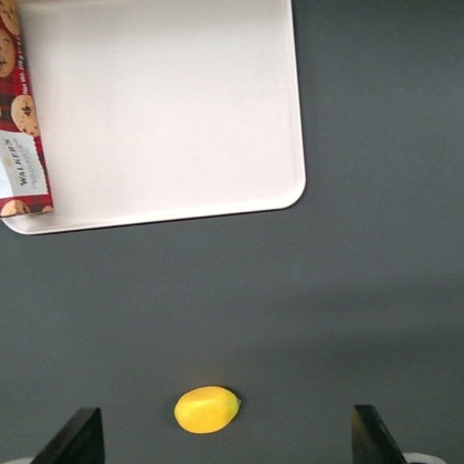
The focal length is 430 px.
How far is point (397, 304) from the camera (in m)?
0.553
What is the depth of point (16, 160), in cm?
48.0
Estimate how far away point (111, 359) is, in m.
0.565
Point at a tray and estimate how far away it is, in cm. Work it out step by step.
Pixel: (168, 98)
Edge pixels: (40, 117), (299, 117)
Apparent span = 299 − 40 = 259 px
Physical span ≈ 31.2 cm
Distance = focal length × physical span / apparent span = 430 × 31.2 / 259 = 51.8 cm
